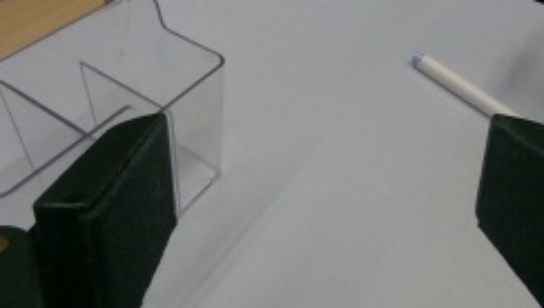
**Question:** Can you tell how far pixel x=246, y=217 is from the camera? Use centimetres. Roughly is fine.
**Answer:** 29

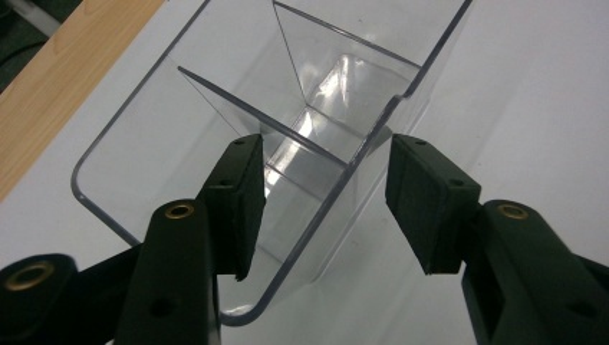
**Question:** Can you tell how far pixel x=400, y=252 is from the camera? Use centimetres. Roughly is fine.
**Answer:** 16

